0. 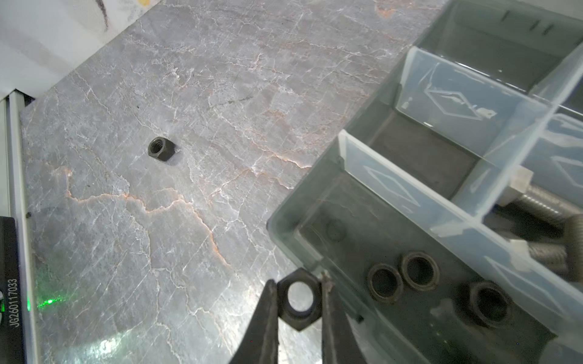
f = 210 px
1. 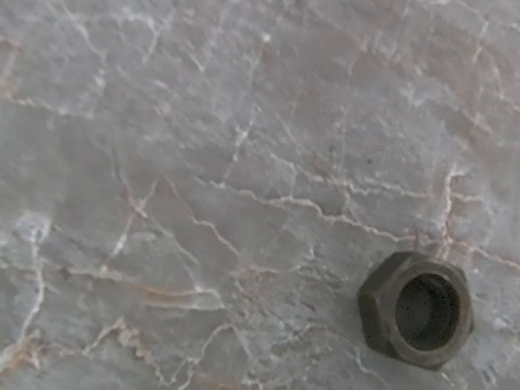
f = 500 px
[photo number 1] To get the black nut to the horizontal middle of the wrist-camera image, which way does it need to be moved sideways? left
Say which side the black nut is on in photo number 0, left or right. left
